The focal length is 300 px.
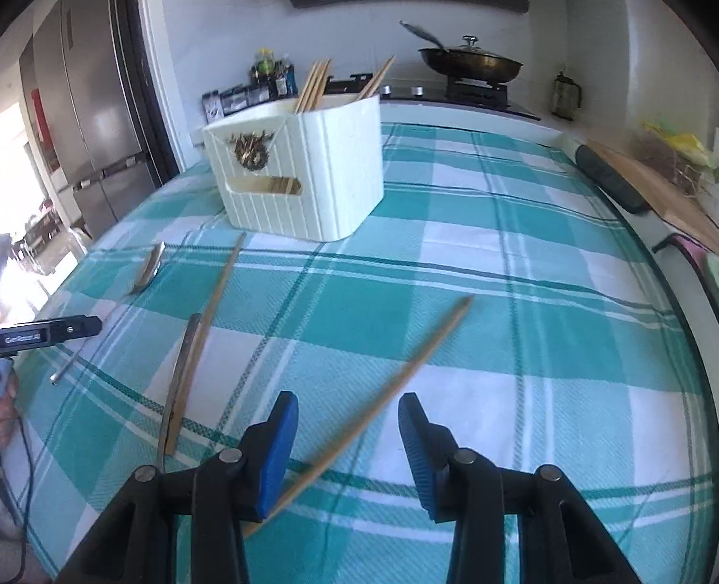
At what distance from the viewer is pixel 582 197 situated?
13.87 inches

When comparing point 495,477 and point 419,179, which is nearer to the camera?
point 495,477

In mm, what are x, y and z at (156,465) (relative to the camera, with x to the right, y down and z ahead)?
(-126, 105, 129)

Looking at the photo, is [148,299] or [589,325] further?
[148,299]

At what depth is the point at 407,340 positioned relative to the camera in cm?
19.2

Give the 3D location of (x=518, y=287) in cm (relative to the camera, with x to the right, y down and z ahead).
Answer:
(13.1, -0.6, 22.1)

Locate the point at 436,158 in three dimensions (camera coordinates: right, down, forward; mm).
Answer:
(129, -223, 447)

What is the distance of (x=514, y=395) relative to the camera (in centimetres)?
15.6

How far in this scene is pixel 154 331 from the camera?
8.31 inches

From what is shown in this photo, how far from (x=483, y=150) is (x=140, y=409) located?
62.6 centimetres

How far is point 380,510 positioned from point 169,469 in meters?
0.127

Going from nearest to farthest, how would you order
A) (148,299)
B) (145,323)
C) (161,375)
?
(161,375) → (145,323) → (148,299)

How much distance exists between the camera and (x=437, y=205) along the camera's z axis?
0.323 meters

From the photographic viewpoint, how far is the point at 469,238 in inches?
10.78

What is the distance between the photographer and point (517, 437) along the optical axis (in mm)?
136

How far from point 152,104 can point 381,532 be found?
104.5cm

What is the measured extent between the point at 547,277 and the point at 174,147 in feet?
3.180

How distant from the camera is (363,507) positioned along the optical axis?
117 mm

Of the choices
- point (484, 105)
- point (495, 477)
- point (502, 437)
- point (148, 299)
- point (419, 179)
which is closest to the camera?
point (495, 477)

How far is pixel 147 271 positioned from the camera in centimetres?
26.3

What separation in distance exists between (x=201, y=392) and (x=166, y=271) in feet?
0.569

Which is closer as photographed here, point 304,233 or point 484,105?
point 304,233

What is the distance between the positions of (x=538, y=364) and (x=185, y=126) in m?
1.012
